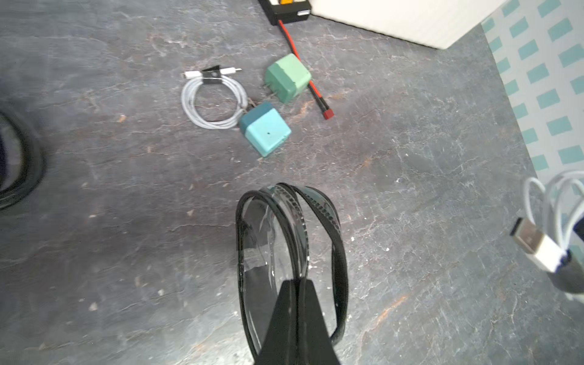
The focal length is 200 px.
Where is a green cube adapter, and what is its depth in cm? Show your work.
Position in the image: (289, 76)
Edges: (271, 90), (302, 64)
Apparent size = √((302 - 271)² + (90 - 64)²) = 40 px
Actual size ≈ 5.1 cm
Distance = focal length × actual size / apparent size = 200 × 5.1 / 40 = 25.5 cm
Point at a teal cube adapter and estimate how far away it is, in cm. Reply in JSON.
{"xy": [266, 131], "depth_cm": 22.3}
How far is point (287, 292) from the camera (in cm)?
8.3
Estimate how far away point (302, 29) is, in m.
0.314
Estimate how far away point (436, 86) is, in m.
0.388
